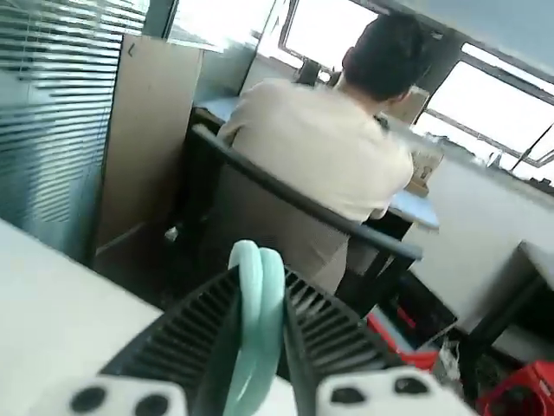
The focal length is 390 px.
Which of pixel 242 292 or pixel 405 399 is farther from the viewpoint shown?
pixel 242 292

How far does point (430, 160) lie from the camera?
189.0cm

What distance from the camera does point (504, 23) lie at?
171.1 centimetres

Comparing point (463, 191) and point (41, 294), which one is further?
point (463, 191)

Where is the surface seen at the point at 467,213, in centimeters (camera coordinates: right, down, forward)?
(99.6, 2.9, 215.4)

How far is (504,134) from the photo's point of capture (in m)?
1.988

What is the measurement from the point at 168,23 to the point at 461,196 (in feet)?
5.637

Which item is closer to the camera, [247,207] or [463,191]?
[247,207]

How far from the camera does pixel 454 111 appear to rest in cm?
200.3

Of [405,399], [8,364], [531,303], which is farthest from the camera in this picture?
[531,303]

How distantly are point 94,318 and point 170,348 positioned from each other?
48.5cm

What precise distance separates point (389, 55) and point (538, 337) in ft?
6.931

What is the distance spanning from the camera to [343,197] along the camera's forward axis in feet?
2.723

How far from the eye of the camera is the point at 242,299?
0.118 meters

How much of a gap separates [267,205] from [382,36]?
0.412 metres

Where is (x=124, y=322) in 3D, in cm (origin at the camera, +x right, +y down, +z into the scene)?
(-21.6, 15.2, 52.2)

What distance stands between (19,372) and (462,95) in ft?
6.828

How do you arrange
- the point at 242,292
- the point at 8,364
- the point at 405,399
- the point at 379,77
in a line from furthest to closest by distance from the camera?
the point at 379,77
the point at 8,364
the point at 242,292
the point at 405,399

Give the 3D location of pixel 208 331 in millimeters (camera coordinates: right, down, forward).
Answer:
(-20, 31, 98)

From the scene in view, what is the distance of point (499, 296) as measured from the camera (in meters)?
2.283

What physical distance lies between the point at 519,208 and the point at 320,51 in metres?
1.342

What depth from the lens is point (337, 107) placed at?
0.819 meters

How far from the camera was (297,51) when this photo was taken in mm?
2053
